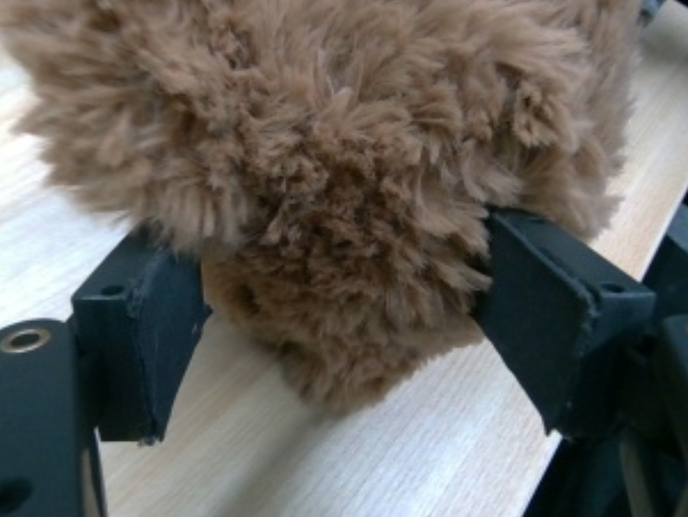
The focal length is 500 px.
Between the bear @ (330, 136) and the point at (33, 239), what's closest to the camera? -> The bear @ (330, 136) is the nearer one.
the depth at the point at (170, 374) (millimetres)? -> The point at (170, 374) sits about 85 millimetres away.
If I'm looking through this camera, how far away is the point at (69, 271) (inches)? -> Looks like 5.8 inches.
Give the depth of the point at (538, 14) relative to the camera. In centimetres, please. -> The point at (538, 14) sits about 9.2 centimetres away.
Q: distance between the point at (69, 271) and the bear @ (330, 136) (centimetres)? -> Somewhere around 10.5 centimetres.
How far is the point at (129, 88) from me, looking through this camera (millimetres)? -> About 82 millimetres from the camera.
